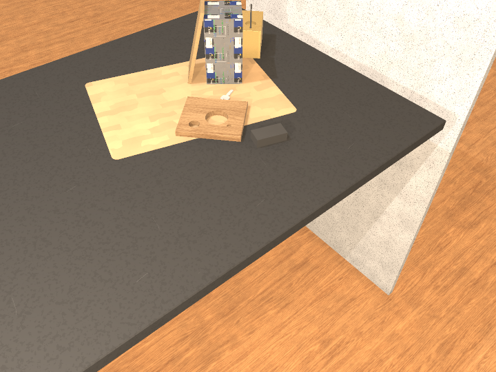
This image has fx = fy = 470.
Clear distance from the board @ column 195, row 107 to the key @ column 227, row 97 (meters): 0.01 m
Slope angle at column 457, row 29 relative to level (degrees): 90 deg
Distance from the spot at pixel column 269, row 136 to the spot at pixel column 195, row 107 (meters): 0.20 m
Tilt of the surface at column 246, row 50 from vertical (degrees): 0 deg
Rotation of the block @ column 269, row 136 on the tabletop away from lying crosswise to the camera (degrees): 22 deg
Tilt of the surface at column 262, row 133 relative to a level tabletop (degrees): 0 deg
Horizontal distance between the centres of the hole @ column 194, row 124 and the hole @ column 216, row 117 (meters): 0.06 m
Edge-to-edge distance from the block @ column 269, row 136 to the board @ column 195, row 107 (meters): 0.02 m
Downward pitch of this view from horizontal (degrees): 46 deg
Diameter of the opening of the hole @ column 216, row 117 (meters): 0.05 m
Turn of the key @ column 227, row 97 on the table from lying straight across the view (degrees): 64 deg
